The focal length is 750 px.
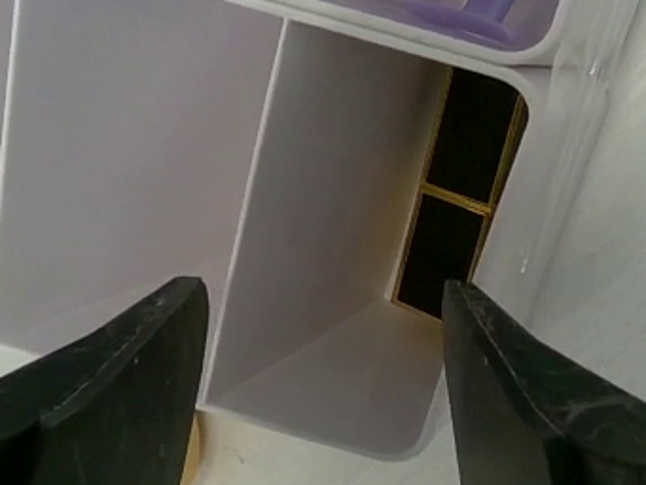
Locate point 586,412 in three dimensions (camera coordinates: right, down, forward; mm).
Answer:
(29, 19, 82)

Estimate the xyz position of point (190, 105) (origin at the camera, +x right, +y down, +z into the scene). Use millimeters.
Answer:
(-37, -39, 208)

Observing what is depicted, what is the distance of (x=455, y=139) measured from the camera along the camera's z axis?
8.39 inches

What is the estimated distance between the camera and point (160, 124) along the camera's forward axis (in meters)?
0.20

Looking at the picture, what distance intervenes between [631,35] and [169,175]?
134 millimetres

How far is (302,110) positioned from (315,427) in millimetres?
75

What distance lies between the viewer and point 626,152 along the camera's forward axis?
0.20m

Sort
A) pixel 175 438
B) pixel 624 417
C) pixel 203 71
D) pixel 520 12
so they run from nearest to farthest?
pixel 624 417, pixel 175 438, pixel 520 12, pixel 203 71

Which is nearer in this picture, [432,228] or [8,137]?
[8,137]

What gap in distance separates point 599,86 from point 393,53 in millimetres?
52

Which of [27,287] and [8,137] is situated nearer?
[8,137]

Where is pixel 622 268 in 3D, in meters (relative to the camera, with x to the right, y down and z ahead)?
(0.085, 0.007, 0.208)

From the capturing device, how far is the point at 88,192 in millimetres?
192

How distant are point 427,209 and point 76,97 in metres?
0.10

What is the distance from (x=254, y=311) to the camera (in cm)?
18.0

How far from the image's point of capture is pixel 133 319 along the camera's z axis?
120 mm

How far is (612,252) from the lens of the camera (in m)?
0.21

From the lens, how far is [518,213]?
0.15 m

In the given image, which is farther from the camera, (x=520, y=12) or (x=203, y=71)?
(x=203, y=71)

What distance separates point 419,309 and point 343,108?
3.18 inches

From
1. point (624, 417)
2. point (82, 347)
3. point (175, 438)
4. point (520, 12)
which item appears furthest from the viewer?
point (520, 12)

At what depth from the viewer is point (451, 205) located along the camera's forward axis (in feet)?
0.72

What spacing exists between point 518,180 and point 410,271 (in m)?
0.09
